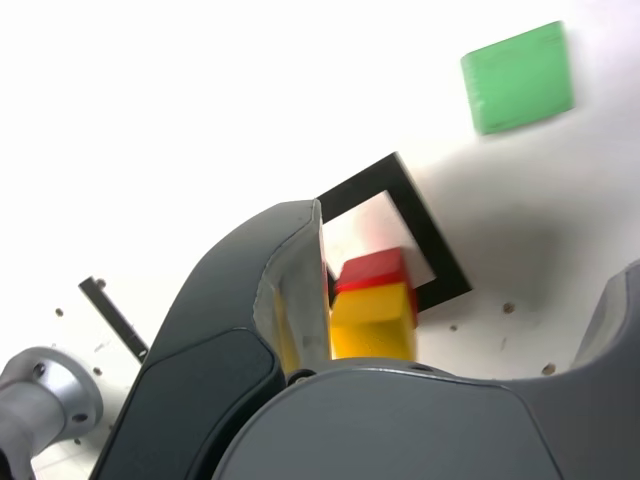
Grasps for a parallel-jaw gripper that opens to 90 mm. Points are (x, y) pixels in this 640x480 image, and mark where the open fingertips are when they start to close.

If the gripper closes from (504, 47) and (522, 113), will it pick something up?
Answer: No

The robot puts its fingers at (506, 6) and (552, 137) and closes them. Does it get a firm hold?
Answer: Yes

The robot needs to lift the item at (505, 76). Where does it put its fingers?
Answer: [[446, 103], [573, 61]]

